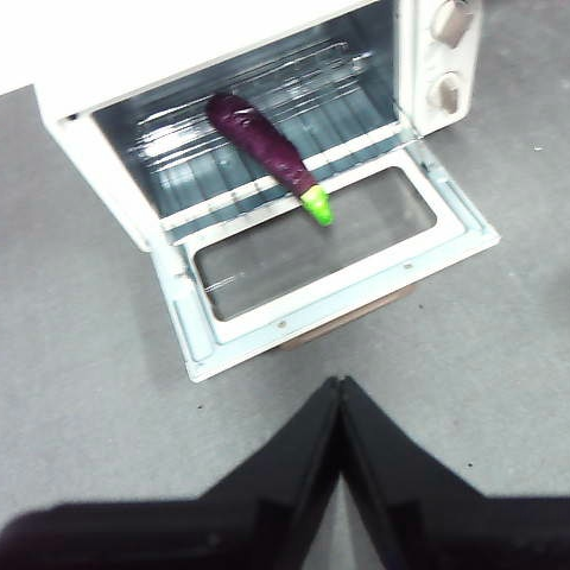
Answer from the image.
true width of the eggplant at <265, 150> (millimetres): 33
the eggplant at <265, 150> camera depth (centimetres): 46.2
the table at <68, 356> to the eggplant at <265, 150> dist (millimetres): 275
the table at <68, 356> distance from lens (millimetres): 519
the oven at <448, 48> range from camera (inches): 18.9
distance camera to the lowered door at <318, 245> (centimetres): 55.1
